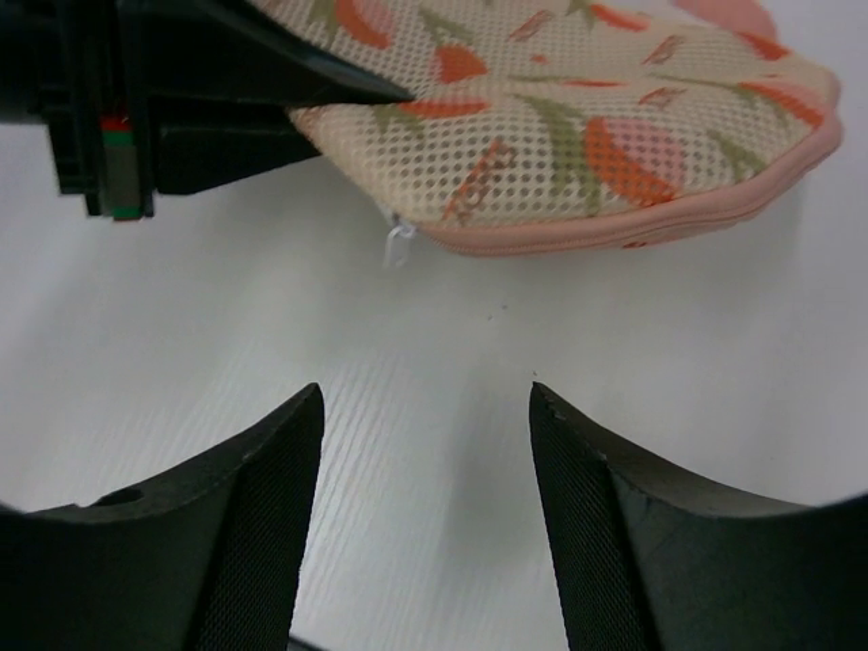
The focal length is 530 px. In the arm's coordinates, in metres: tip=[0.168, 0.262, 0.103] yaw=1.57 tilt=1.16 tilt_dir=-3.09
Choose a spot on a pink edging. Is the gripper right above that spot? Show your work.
Pink edging: pixel (719, 209)
Where the gripper would land: (451, 432)
Offset right in the picture ≈ 0.081 m
Offset up in the picture ≈ 0.046 m
Picture right, in the arm's axes = (cos(yaw), sin(yaw)) = (cos(1.57), sin(1.57)) = (0.001, 1.000)
Picture up, in the arm's axes = (-sin(yaw), cos(yaw)) = (-1.000, 0.001)
Move = offset right × picture right + offset up × picture up = 0.081 × (0.001, 1.000) + 0.046 × (-1.000, 0.001) = (-0.046, 0.081) m
New position = tip + move = (0.168, 0.262) + (-0.046, 0.081) = (0.122, 0.343) m
Length of the move = √((-0.046)² + 0.081²) = 0.093 m
Lined up (within 0.02 m)? 0.093 ≥ 0.02, so no
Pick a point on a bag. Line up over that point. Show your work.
Bag: pixel (564, 125)
Where the gripper would land: (451, 432)
Offset right in the picture ≈ 0.041 m
Offset up in the picture ≈ 0.069 m
Picture right, in the arm's axes = (cos(yaw), sin(yaw)) = (cos(1.57), sin(1.57)) = (0.001, 1.000)
Picture up, in the arm's axes = (-sin(yaw), cos(yaw)) = (-1.000, 0.001)
Move = offset right × picture right + offset up × picture up = 0.041 × (0.001, 1.000) + 0.069 × (-1.000, 0.001) = (-0.069, 0.041) m
New position = tip + move = (0.168, 0.262) + (-0.069, 0.041) = (0.099, 0.303) m
Length of the move = √((-0.069)² + 0.041²) = 0.080 m
Lined up before moving (within 0.02 m)? 0.080 ≥ 0.02, so no
